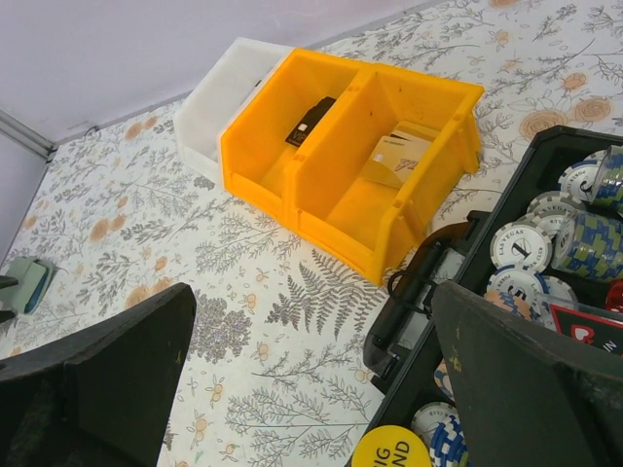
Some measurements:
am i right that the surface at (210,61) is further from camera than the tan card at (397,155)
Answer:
yes
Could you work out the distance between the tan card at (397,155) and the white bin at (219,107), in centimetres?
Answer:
27.9 cm
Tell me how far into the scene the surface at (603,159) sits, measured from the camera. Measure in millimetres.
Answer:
273 mm
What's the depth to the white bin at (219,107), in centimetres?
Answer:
58.0 cm
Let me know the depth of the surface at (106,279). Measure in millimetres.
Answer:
584 mm
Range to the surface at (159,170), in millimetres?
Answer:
652 mm
